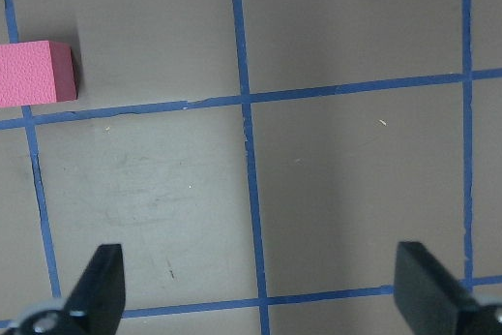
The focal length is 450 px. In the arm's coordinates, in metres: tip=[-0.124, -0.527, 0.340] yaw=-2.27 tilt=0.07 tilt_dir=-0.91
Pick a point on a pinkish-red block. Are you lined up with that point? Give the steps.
Pinkish-red block: at (30, 75)
Where the gripper would land: (240, 132)
Offset right in the image ~ -0.200 m
Offset up in the image ~ 0.066 m
Image right, in the arm's axes = (cos(yaw), sin(yaw)) = (cos(-2.27), sin(-2.27)) = (-0.644, -0.765)
Image up, in the arm's axes = (-sin(yaw), cos(yaw)) = (0.765, -0.644)
Move = offset right * image right + offset up * image up = -0.200 * (-0.644, -0.765) + 0.066 * (0.765, -0.644) = (0.179, 0.110) m
New position = tip + move = (-0.124, -0.527) + (0.179, 0.110) = (0.055, -0.417) m
Distance to move = sqrt(0.179**2 + 0.110**2) = 0.210 m
Lined up (within 0.02 m)? 0.210 >= 0.02, so no
